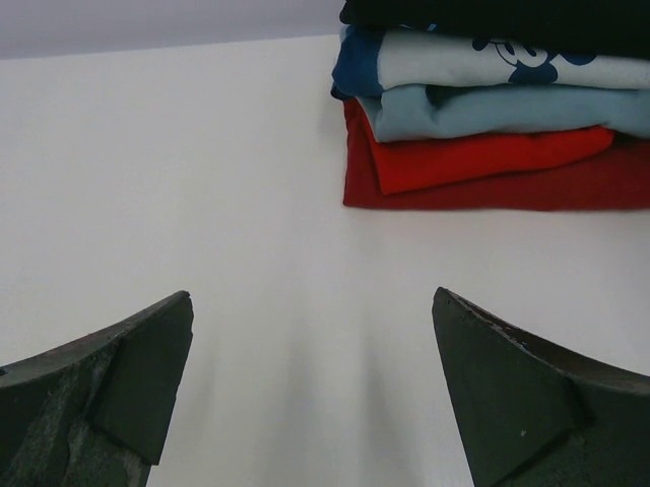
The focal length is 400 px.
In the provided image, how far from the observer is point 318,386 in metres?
0.239

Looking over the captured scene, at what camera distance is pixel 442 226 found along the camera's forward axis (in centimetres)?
30.3

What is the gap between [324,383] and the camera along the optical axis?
0.240m

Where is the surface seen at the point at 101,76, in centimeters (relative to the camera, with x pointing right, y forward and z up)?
(-26.8, 47.0, 20.4)

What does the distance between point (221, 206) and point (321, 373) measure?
165 millimetres

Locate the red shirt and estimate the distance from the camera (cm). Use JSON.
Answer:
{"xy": [477, 167], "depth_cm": 28.5}

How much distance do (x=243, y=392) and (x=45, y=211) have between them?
0.820 feet

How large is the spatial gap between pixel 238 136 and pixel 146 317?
30.3 centimetres

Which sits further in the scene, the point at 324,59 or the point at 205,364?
the point at 324,59

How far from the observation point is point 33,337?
27.1cm

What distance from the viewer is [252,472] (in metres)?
0.214

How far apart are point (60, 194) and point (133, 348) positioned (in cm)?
32.6

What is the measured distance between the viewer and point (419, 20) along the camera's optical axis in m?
0.245

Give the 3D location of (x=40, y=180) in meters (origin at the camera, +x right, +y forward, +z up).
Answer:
(-0.266, 0.367, 0.062)

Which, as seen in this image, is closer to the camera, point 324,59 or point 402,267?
point 402,267

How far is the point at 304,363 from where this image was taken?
0.248m

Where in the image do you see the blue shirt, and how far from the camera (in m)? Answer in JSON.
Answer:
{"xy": [488, 112], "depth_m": 0.269}

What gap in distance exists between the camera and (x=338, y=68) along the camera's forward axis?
0.982 feet

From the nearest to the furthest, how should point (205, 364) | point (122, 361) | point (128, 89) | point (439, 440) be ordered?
point (122, 361) → point (439, 440) → point (205, 364) → point (128, 89)

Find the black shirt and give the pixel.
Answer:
(498,12)
